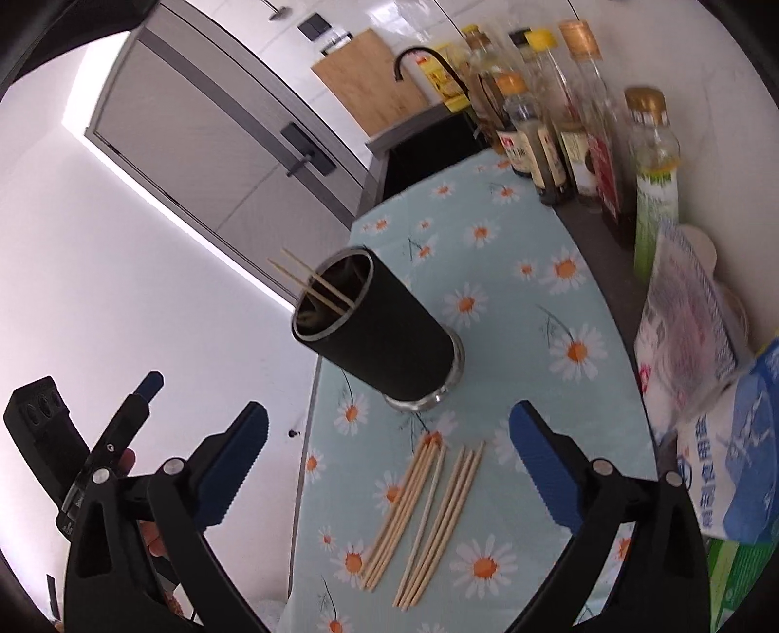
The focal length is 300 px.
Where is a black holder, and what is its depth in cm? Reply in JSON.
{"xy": [388, 341], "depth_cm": 26.0}
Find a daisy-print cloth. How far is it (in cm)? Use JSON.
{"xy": [491, 260], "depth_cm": 38.7}
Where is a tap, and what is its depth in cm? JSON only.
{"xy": [398, 75], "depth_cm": 61.4}
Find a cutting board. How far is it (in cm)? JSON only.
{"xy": [358, 73], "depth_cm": 74.1}
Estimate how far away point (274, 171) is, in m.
1.10
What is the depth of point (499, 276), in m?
0.36
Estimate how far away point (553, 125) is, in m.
0.27
